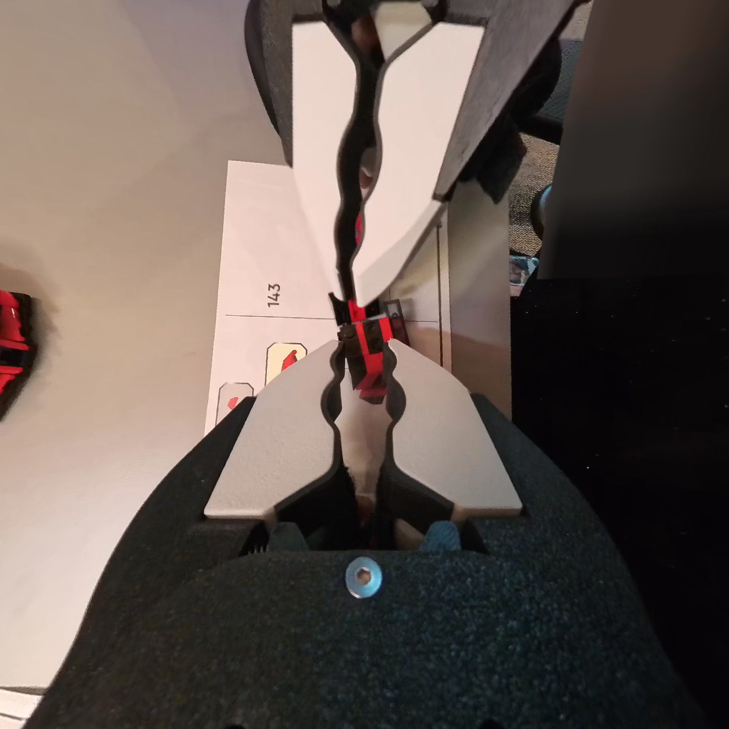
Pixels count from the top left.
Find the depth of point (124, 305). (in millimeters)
Close to 159 mm.
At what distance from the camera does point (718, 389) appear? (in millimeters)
Point (718, 389) sits about 154 mm away.
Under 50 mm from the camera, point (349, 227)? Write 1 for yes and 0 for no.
0
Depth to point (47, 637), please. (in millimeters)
134 mm or so.
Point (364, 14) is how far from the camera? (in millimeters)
104 mm, roughly.
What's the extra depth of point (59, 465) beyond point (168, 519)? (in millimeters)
By about 83 mm.
